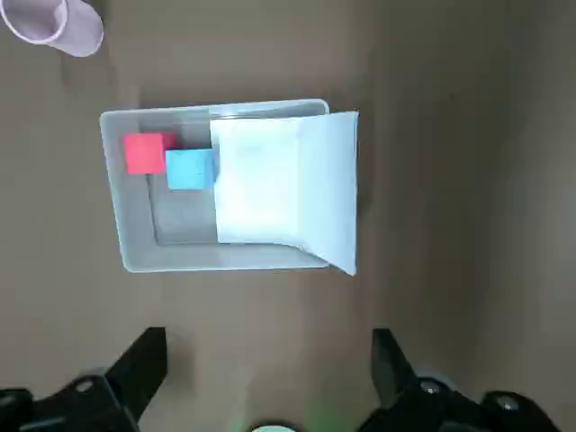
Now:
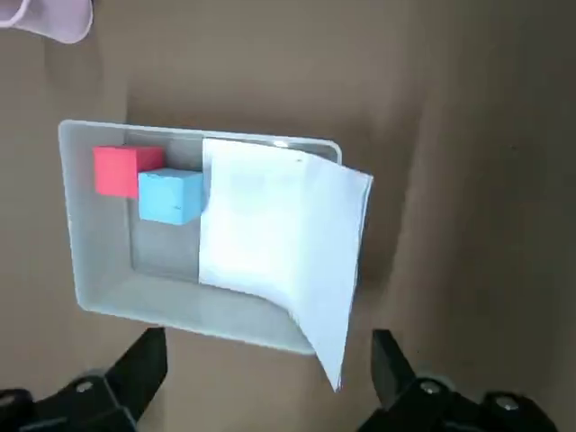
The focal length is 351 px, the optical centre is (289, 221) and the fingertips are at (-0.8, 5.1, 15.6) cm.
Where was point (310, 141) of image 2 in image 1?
[302, 102]
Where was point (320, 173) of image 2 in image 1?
[312, 125]
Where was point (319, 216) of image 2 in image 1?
[316, 158]
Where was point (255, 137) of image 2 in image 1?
[255, 106]
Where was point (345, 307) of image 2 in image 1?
[351, 219]
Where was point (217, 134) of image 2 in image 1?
[222, 110]
